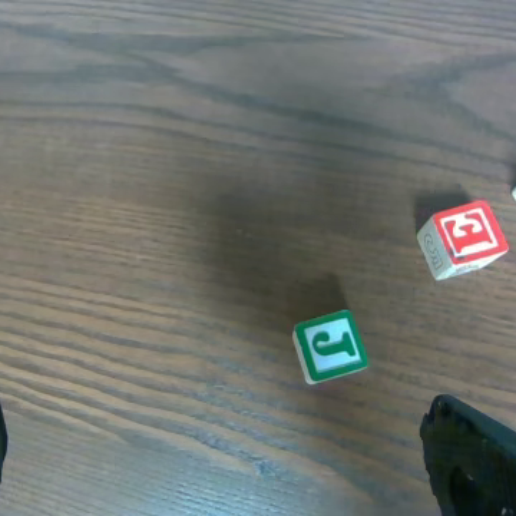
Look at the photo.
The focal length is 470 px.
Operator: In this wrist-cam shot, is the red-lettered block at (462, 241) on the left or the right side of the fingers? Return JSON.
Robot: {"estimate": "right"}
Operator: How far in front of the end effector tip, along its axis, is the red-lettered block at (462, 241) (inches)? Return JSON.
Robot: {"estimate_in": 5.9}
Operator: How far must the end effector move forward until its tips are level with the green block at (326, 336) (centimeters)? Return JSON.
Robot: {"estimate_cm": 12.3}
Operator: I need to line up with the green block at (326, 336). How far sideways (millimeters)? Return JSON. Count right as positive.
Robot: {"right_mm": 60}
